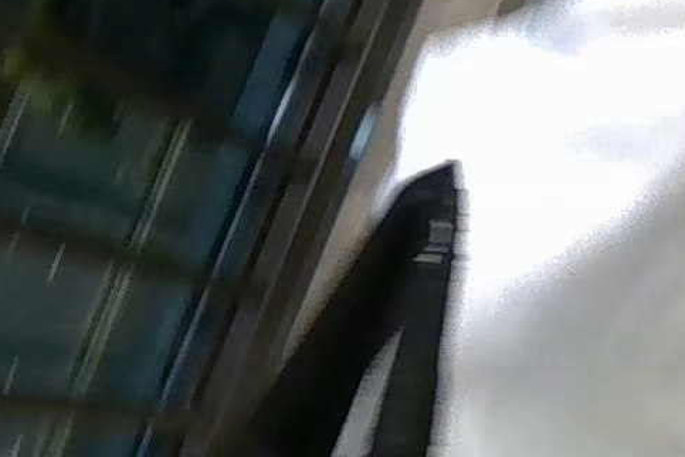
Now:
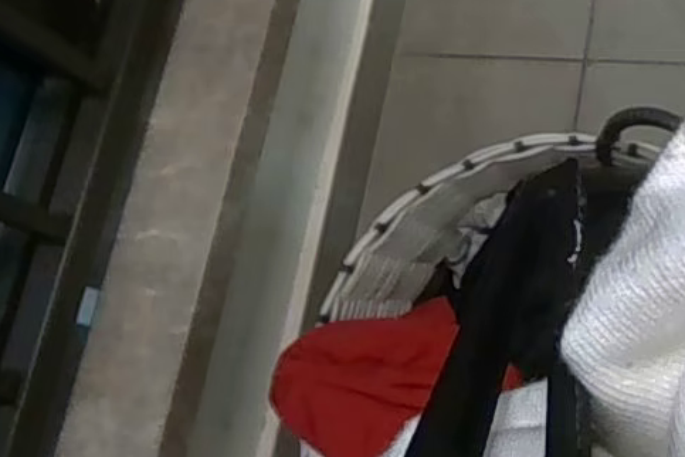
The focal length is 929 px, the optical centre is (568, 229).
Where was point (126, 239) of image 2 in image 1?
[405, 64]
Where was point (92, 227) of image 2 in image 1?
[381, 52]
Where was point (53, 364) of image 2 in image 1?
[338, 157]
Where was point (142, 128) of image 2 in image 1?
out of view
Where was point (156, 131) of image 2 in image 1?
out of view
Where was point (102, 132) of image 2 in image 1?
out of view
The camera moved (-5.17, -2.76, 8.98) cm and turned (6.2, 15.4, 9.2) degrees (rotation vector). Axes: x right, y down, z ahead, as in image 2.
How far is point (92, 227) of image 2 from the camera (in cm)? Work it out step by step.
Match in image 1: (381, 52)
Lens distortion: small
With the camera's turn undone = (381, 52) rotated by (-6.2, -15.4, -9.2) degrees = (84, 198)
Parallax in y = 198 − 227 = -29 px
Pixels from centre = 198 − 229 = -31 px
Depth = (focal length × move down − pixels from centre × move ahead) ÷ parallax = (929 × (-2.76) − (-31) × 8.98) ÷ (-29) = (-2564.04 − (-278.38)) ÷ (-29) = -2285.66 ÷ (-29) = 78.8 cm
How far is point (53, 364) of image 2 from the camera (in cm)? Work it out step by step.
Match in image 1: (338, 157)
Lens distortion: small
With the camera's turn undone = (338, 157) rotated by (-6.2, -15.4, -9.2) degrees = (46, 319)
Parallax in y = 319 − 364 = -45 px
Pixels from centre = 319 − 229 = 90 px
Depth = (focal length × move down − pixels from centre × move ahead) ÷ parallax = (929 × (-2.76) − 90 × 8.98) ÷ (-45) = (-2564.04 − 808.2) ÷ (-45) = -3372.24 ÷ (-45) = 74.9 cm
